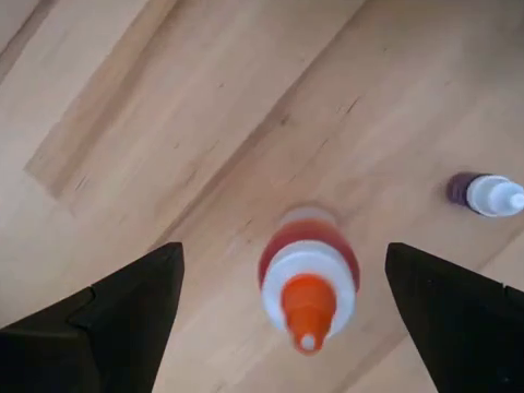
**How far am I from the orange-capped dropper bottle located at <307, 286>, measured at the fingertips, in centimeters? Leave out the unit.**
1.3

